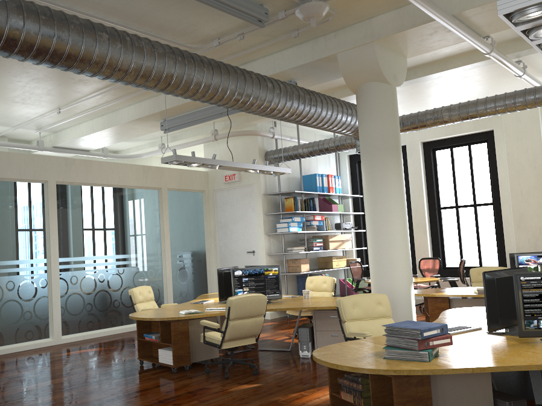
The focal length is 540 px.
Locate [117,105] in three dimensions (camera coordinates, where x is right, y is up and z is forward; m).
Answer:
(-2.90, 1.87, 9.94)

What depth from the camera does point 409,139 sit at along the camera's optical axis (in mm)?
14260

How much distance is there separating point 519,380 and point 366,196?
9.24ft

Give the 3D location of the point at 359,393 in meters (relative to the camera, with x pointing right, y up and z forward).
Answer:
(0.64, -1.42, 4.18)

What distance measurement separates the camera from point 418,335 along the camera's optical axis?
4.03 meters

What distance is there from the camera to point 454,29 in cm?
687

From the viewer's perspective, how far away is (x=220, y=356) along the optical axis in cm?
793

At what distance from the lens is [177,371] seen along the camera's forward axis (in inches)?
274

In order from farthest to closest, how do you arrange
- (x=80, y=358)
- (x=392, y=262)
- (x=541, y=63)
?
1. (x=541, y=63)
2. (x=80, y=358)
3. (x=392, y=262)

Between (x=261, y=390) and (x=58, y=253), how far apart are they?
5171mm

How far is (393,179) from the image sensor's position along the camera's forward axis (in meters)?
7.49

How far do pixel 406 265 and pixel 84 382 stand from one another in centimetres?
440

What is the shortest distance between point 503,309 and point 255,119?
24.6ft

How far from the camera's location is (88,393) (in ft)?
19.3

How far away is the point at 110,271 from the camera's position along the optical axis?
1043 cm

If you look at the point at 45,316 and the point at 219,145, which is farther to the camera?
the point at 219,145

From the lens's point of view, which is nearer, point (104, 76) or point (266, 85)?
point (104, 76)

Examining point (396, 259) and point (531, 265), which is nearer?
point (396, 259)

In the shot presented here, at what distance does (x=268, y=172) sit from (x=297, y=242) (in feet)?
13.4

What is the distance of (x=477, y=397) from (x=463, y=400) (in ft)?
0.40

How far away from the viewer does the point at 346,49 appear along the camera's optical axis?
7.49m

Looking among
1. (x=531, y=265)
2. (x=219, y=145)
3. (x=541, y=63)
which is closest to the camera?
(x=531, y=265)

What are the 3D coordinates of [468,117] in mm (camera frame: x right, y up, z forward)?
(3085, 1358, 9456)
